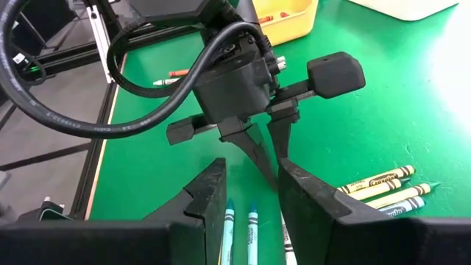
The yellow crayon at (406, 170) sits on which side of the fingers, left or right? right
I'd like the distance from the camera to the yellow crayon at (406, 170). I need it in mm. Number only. 223
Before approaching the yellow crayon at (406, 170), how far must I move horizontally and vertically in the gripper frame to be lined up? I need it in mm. 152 right / 58 down
